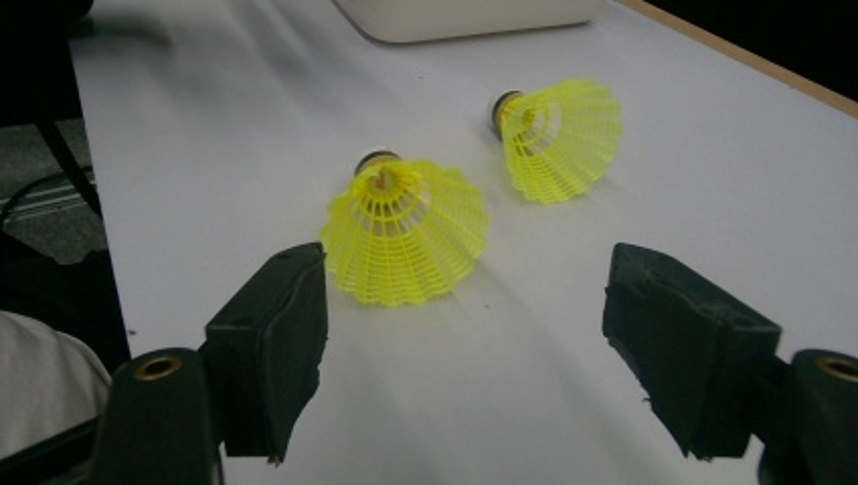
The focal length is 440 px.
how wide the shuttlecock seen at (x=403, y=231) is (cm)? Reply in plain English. 6.9 centimetres wide.
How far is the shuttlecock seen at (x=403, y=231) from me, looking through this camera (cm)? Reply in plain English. 20.0 centimetres or so.
